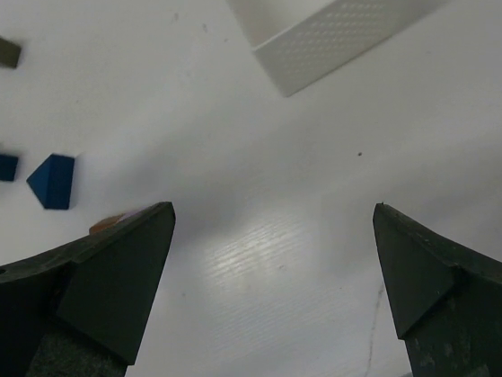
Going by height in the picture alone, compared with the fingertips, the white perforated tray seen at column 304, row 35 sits higher.
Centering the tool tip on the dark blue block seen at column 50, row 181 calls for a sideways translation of 23.0 centimetres left.
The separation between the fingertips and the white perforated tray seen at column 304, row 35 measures 15.0 centimetres.
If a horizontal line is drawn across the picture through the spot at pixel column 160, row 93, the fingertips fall below it.
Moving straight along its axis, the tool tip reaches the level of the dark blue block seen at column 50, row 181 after 13.1 centimetres.
